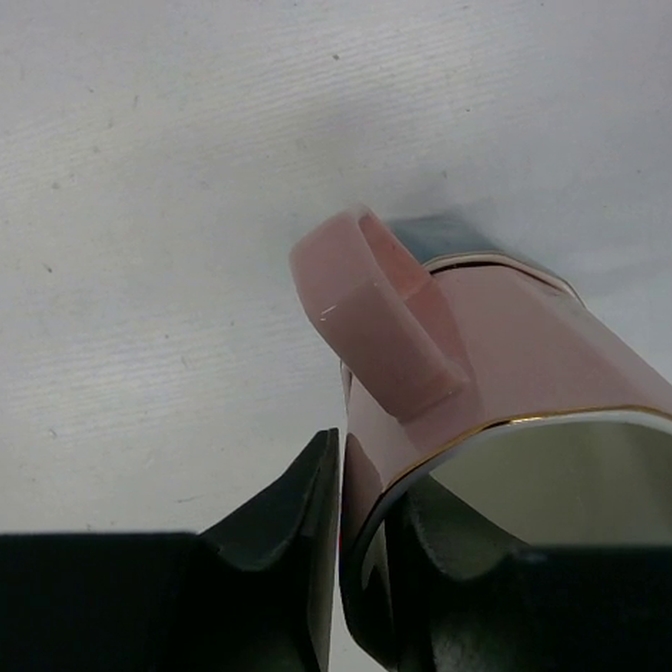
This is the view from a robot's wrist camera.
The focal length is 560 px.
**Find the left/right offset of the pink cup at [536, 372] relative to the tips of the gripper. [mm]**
Right: 35 millimetres

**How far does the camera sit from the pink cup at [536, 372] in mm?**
About 107 millimetres

